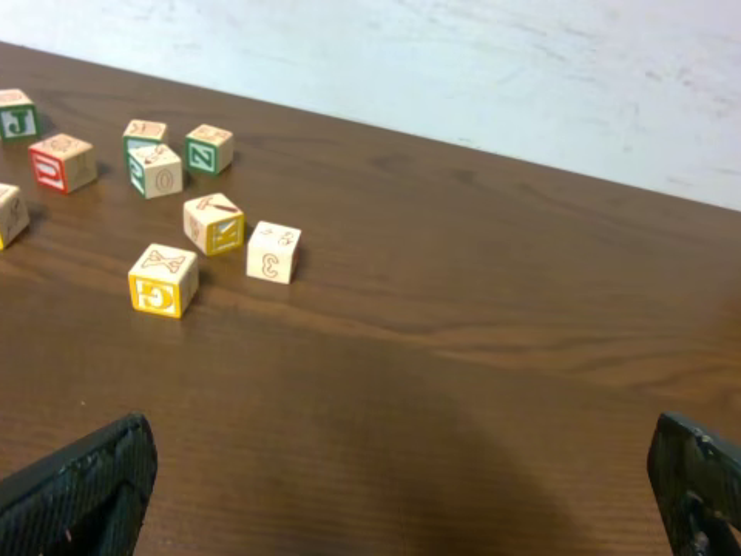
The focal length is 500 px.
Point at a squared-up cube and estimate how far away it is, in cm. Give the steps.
Pixel: (162, 277)
Opposite edges: (129, 273), (196, 288)
Size in the image = √((196 - 129)² + (288 - 273)²) = 69 px
True size ≈ 4.0 cm
Depth = focal length · true size / size in the image = 500 · 4.0 / 69 = 29.0 cm
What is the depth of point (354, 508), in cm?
24.1
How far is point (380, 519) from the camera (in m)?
0.240
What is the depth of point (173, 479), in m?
0.233
